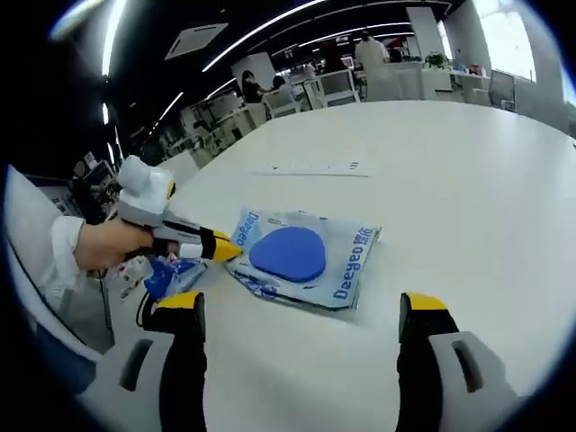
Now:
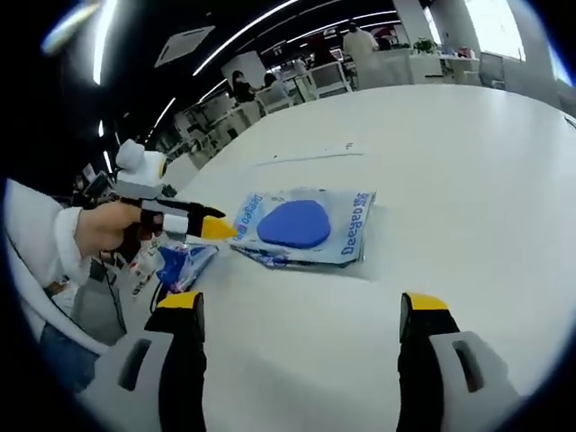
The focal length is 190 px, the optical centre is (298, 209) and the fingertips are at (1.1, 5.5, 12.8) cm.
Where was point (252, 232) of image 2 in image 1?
[244, 255]
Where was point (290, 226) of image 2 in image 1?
[283, 255]
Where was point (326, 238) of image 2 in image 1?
[319, 274]
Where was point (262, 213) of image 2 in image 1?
[257, 236]
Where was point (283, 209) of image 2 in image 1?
[278, 234]
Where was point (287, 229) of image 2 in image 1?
[280, 259]
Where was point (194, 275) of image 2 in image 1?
[181, 292]
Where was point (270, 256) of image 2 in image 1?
[259, 284]
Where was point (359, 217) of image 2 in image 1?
[358, 258]
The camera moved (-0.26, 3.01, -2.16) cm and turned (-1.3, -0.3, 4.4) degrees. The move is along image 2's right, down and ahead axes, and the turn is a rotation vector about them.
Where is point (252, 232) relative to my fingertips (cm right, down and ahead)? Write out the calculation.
In image 1: (244, 255)
Lens distortion: too large to triangulate
Depth by eye ≈ 28.5 cm
Right of the camera = (x - centre x) × depth / focal length = (252 - 298) × 28.5 / 190 = -6.9 cm
Down from the camera = (y - centre y) × depth / focal length = (232 - 209) × 28.5 / 190 = 3.5 cm
From the fingertips = (right, down, depth) - fingertips = (-6.9, 3.5, 28.5) - (1.1, 5.5, 12.8) = (-8.0, -2.0, 15.7) cm
Between the fingers? no
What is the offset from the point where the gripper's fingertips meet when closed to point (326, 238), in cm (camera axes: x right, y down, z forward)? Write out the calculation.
In image 1: (319, 274)
Lens distortion: too large to triangulate
Depth by eye ≈ 21.9 cm
Right of the camera = (x - centre x) × depth / focal length = (326 - 298) × 21.9 / 190 = 3.2 cm
Down from the camera = (y - centre y) × depth / focal length = (238 - 209) × 21.9 / 190 = 3.3 cm
From the fingertips = (right, down, depth) - fingertips = (3.2, 3.3, 21.9) - (1.1, 5.5, 12.8) = (2.1, -2.2, 9.1) cm
Between the fingers? no
